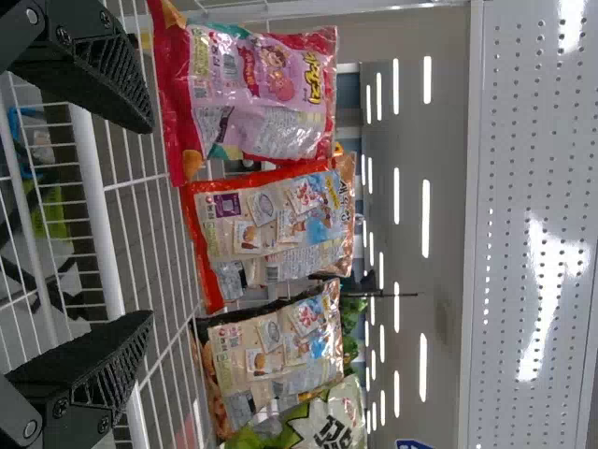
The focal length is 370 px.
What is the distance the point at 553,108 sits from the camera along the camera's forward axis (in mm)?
453

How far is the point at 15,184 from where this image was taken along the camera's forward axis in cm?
51.5

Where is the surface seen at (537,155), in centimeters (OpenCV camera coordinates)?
(30.7, -8.4, 46.7)

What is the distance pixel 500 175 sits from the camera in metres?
0.474

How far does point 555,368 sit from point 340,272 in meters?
0.349

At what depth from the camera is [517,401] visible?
54.5 cm

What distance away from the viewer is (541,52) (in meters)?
0.442

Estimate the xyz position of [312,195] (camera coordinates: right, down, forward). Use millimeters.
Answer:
(17, -31, 440)

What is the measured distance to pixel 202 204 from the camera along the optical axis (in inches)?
16.11

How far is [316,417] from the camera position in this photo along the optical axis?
51.1 cm

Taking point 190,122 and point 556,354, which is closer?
point 190,122

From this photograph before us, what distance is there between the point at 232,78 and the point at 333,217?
0.196 metres

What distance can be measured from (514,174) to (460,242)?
4.45 inches

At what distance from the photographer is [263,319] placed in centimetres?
46.5

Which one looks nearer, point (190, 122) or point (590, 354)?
point (190, 122)

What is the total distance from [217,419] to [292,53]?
0.445m

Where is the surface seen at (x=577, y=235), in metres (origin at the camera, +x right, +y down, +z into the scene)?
(0.375, 0.019, 0.488)

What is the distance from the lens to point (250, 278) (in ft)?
1.478

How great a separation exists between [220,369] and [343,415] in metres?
0.209

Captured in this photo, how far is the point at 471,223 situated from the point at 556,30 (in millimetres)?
249
